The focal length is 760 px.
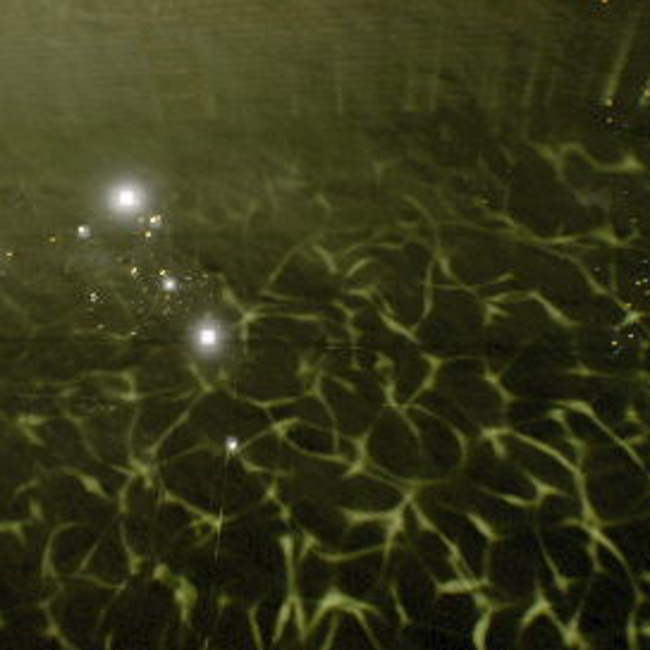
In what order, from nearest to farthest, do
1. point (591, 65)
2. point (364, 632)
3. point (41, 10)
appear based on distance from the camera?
point (364, 632) → point (41, 10) → point (591, 65)

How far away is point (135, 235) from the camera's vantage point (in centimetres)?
839

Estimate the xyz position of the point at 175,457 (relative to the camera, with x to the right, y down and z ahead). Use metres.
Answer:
(-1.48, 1.30, 7.37)

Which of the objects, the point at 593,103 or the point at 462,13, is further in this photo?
the point at 593,103

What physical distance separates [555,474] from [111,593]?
13.8 feet

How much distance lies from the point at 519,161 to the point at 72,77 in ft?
15.9

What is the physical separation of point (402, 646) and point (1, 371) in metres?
4.86

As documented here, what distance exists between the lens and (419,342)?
783cm

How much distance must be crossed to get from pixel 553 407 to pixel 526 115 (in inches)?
119

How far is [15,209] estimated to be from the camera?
28.1ft

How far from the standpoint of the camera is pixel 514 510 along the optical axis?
7.18 m

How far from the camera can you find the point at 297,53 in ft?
25.4

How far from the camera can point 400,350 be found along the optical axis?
25.9 feet

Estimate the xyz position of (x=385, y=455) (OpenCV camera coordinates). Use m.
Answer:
(0.55, 1.25, 7.46)

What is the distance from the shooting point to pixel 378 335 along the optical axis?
788 cm

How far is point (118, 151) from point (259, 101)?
5.77ft

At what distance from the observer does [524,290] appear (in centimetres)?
805

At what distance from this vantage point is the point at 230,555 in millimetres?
6811

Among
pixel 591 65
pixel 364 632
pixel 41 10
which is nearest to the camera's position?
pixel 364 632

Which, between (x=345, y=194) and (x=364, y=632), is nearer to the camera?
(x=364, y=632)

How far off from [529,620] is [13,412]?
17.5 feet

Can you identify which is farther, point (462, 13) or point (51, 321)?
point (51, 321)

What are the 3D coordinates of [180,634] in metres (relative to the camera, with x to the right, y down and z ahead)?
(-1.26, 2.65, 6.45)
